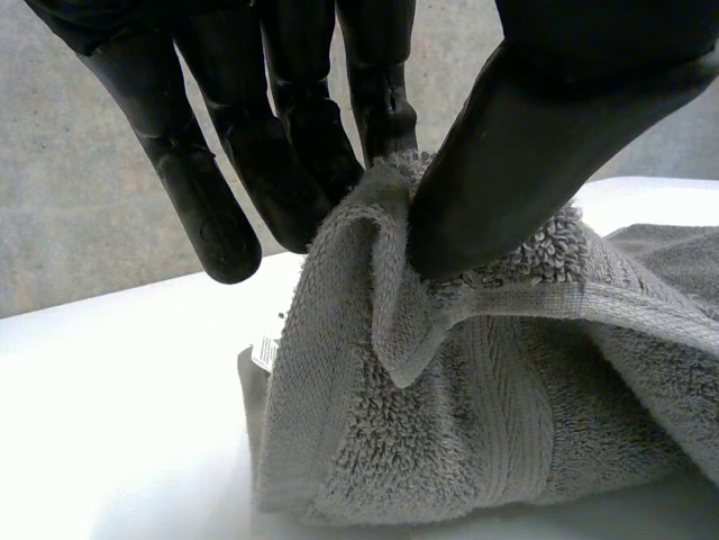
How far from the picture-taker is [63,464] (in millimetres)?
286

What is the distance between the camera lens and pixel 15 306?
0.57m

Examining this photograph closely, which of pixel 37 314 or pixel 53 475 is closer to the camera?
pixel 53 475

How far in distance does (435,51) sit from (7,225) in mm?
670

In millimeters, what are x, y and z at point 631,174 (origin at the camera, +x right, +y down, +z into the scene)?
(610, -222, 984)

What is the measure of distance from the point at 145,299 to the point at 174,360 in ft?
0.68

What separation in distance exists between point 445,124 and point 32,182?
2.039ft

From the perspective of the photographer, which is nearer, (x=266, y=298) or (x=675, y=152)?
(x=266, y=298)

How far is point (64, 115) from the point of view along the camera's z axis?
544 millimetres

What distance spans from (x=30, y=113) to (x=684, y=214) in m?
0.93

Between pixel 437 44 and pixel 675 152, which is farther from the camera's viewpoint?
pixel 675 152

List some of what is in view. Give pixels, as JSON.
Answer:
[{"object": "towel", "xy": [449, 428]}]

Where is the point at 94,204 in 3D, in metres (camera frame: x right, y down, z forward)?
(-0.353, -0.093, 0.582)

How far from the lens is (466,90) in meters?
0.77

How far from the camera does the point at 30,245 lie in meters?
0.56

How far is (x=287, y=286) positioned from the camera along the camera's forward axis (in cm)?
54.8

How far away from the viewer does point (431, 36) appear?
0.72 metres

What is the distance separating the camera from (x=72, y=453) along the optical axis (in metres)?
0.29
